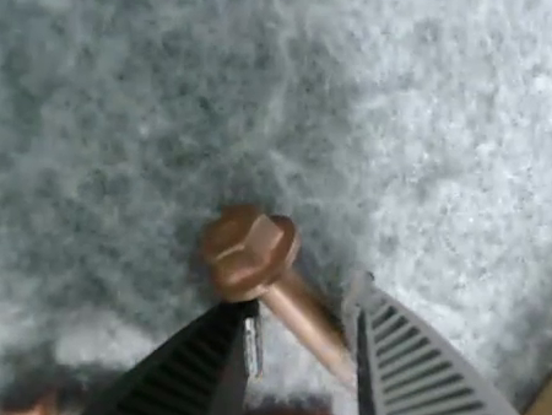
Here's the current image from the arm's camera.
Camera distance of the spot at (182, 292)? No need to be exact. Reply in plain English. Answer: 11 cm from the camera.
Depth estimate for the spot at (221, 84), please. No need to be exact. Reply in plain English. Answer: Estimated at 11 cm.
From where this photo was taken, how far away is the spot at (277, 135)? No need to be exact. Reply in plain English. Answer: 11 cm.
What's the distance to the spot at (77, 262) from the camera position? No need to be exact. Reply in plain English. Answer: Approximately 10 cm.
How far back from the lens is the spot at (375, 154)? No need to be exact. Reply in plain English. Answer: About 12 cm from the camera.
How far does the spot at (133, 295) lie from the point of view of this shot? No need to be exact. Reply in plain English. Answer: About 11 cm from the camera.
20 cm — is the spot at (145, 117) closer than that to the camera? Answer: yes
